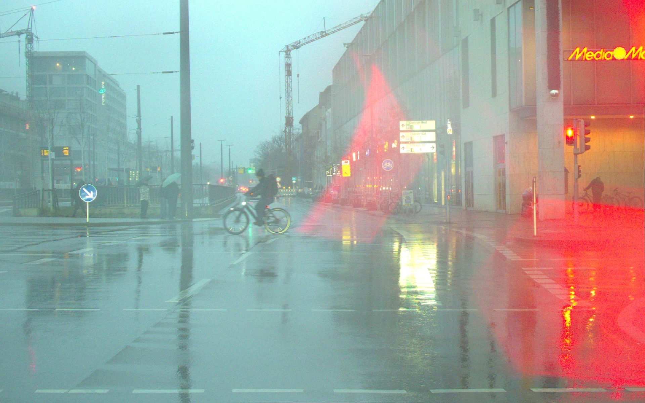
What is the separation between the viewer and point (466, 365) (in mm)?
56291

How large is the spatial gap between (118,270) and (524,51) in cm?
2083

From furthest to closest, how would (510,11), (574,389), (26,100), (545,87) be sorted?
(510,11) → (545,87) → (26,100) → (574,389)

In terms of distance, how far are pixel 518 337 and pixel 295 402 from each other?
44.3 metres

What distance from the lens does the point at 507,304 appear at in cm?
5613

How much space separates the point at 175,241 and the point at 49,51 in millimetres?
7662

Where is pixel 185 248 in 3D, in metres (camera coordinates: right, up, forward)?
(-5.24, -1.98, 44.61)

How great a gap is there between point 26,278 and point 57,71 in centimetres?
702

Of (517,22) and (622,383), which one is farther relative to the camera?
(517,22)

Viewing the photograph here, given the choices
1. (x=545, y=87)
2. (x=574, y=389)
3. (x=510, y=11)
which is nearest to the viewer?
(x=574, y=389)

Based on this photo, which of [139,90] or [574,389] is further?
[139,90]

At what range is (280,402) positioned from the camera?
7.81 meters

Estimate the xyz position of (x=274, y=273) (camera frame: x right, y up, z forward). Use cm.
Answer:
(-123, -203, 3113)

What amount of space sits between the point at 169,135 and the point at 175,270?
466 cm

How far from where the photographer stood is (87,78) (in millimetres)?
39122

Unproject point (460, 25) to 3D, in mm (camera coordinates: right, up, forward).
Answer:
(8092, 9874, 66410)

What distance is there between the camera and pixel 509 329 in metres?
55.9

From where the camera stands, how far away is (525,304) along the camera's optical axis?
50967 mm

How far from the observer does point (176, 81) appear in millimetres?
39631

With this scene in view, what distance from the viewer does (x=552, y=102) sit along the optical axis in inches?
1774

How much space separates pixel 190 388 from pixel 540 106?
41821mm

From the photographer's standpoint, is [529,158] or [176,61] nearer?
[176,61]

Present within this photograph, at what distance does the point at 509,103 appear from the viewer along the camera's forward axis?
52725 mm
